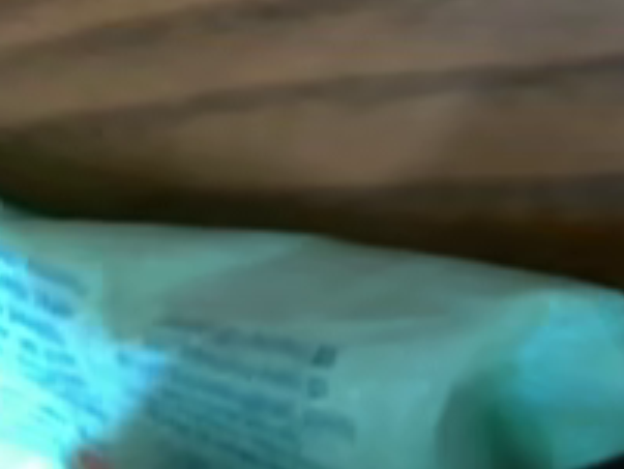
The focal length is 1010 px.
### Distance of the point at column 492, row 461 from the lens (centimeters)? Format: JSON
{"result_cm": 8}

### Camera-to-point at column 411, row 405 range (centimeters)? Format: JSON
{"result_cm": 8}

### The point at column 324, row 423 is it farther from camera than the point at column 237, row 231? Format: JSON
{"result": false}

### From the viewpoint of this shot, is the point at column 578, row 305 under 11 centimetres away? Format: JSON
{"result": true}

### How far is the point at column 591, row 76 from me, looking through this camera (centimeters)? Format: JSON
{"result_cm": 8}

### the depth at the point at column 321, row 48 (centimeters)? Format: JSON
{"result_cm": 9}

